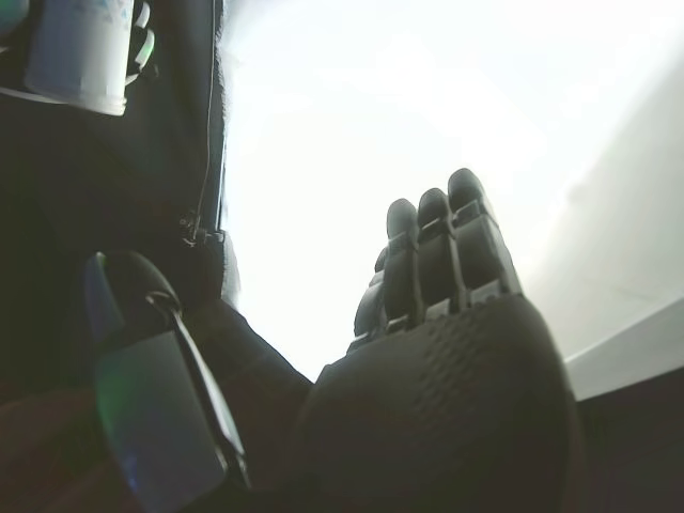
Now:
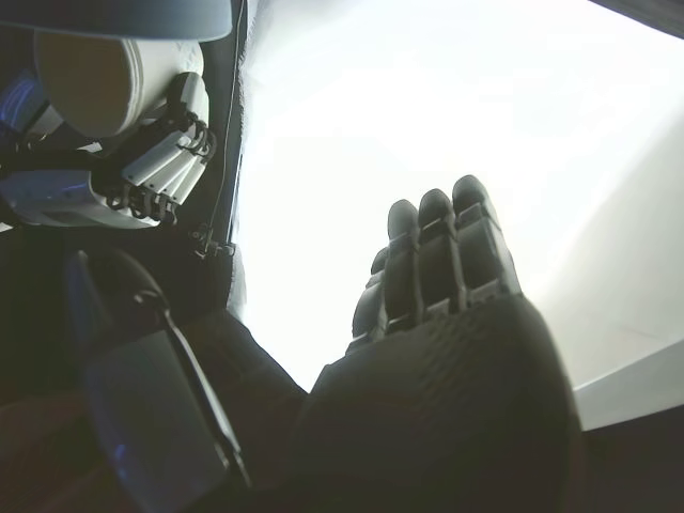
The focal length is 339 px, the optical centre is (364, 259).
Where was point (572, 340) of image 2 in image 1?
[566, 307]
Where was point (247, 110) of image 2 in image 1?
[228, 90]
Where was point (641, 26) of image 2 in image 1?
out of view
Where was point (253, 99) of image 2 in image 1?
[234, 78]
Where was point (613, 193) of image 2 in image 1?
[604, 150]
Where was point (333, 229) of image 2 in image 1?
[321, 208]
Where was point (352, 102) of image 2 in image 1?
[332, 73]
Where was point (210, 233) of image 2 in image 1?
[197, 220]
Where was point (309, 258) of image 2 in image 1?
[299, 240]
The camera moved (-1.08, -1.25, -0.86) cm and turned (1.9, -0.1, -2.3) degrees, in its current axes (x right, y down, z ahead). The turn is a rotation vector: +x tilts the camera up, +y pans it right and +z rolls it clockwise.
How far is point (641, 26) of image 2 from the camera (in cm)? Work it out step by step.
In image 1: out of view, so can't triangulate
Depth by eye ≈ 18.0 cm
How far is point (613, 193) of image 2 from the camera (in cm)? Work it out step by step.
In image 1: (604, 150)
Lens distortion: too large to triangulate
Depth by eye ≈ 21.7 cm
